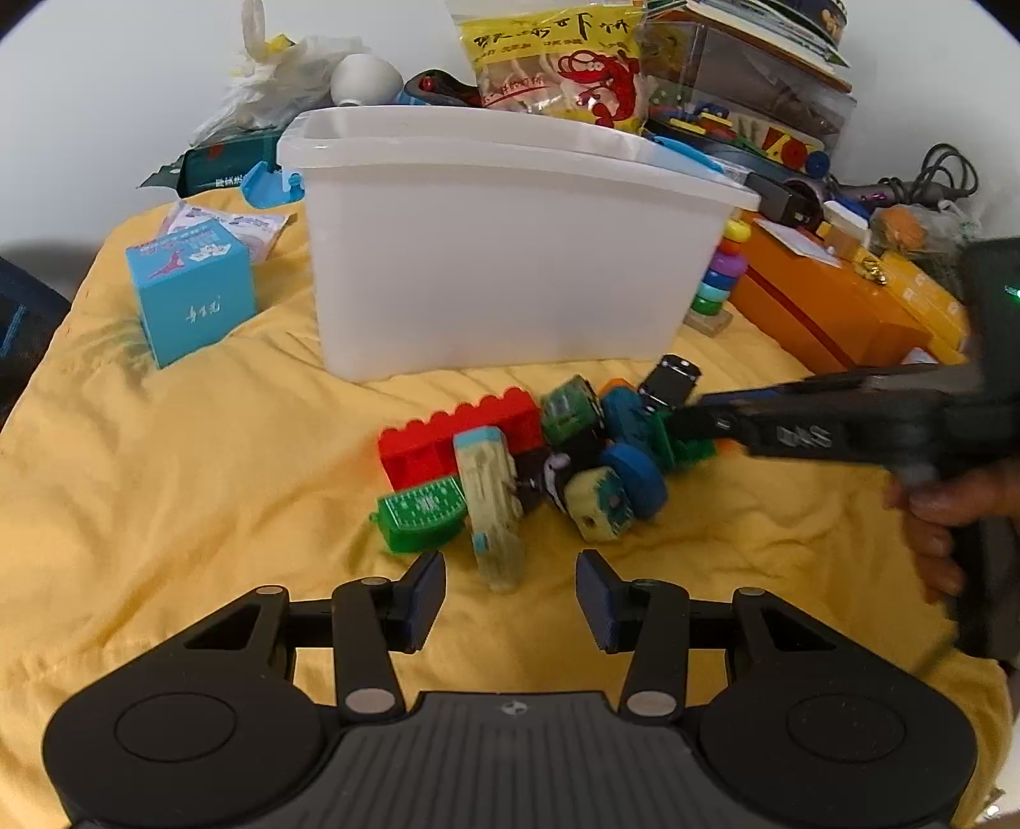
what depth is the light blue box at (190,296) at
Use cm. Approximately 24.2 cm
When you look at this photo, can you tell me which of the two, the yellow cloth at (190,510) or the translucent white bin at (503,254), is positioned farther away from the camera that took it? The translucent white bin
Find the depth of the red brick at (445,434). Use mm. Approximately 207 mm
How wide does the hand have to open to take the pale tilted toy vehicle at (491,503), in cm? Approximately 2.3 cm
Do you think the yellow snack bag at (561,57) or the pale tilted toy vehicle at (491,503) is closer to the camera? The pale tilted toy vehicle
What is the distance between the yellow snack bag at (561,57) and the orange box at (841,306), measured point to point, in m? Approximately 0.464 m
